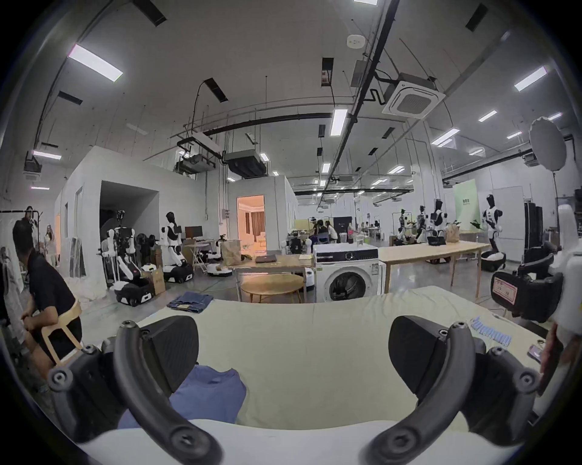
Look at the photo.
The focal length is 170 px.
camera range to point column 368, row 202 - 771 cm.
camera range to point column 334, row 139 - 725 cm.
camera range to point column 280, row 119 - 355 cm.
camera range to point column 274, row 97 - 428 cm.
